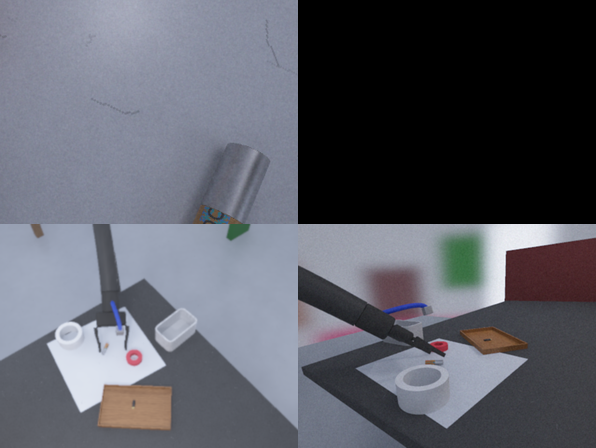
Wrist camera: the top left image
The spot at pixel [187, 128] appears at a camera distance of one hundred forty-three millimetres.
The distance of the spot at pixel [187, 128] from the spot at pixel [232, 116] is about eighteen millimetres.
The distance of the spot at pixel [60, 3] from the spot at pixel [278, 158] is about ninety-two millimetres.
Seen from the camera, the spot at pixel [278, 158] lies at a depth of one hundred fifty-four millimetres.
In the real scene, the spot at pixel [213, 153] and the spot at pixel [138, 140] are separated by twenty-seven millimetres, point to point.
The depth of the spot at pixel [213, 153] is one hundred forty-six millimetres.
By my estimate, the spot at pixel [232, 116] is one hundred fifty millimetres from the camera.
